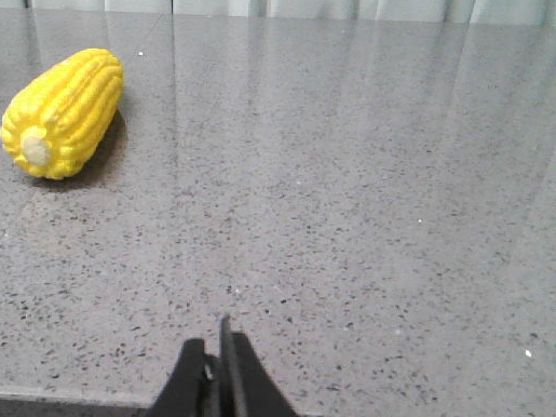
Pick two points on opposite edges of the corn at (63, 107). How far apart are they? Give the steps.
Actual size ≈ 5.2 cm
Opposite edges: (34, 79), (99, 143)
Size in the image = √((99 - 34)² + (143 - 79)²) = 91 px
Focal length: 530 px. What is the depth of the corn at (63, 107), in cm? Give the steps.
Depth = focal length × actual size / size in the image = 530 × 5.2 / 91 = 30.3 cm
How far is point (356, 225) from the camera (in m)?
0.274
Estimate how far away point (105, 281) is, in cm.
23.1
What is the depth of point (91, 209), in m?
0.283
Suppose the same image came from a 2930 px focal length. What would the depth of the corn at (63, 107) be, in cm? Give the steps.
Depth = focal length × actual size / size in the image = 2930 × 5.2 / 91 = 167.4 cm
